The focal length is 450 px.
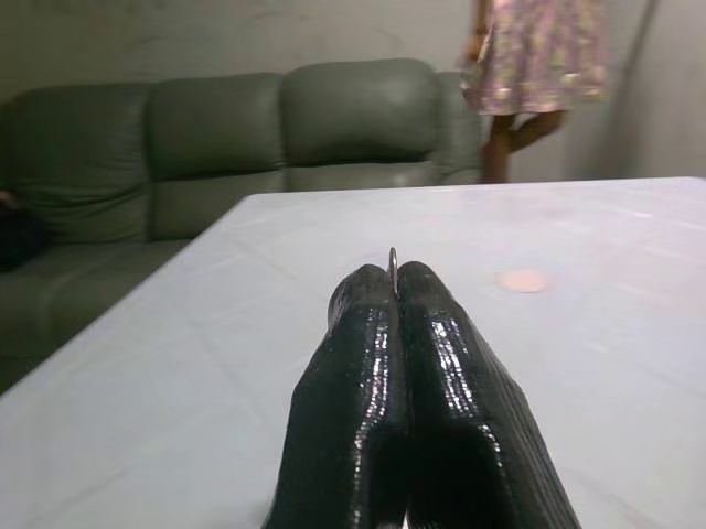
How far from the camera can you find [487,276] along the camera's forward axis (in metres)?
0.429

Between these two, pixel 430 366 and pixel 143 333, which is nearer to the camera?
pixel 430 366

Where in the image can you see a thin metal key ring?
[394,269]

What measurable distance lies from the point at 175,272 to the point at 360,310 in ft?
1.503

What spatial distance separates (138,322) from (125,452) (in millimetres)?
163

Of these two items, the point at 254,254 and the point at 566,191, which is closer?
the point at 254,254

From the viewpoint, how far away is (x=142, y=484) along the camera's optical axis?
224 mm

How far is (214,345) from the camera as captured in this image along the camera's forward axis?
0.342 m

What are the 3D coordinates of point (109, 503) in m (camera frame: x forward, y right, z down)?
(0.214, -0.117, 0.119)

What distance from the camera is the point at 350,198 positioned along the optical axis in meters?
0.842

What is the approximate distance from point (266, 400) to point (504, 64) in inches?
38.81

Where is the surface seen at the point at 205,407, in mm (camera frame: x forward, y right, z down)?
(276, -91, 94)

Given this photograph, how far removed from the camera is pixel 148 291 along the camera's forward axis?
44.5 centimetres

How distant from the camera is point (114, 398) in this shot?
289 millimetres

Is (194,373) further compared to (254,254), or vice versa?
(254,254)

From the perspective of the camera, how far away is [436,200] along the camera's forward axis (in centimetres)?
81.6

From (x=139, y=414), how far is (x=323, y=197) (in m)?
0.622

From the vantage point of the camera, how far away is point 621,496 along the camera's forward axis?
200 millimetres
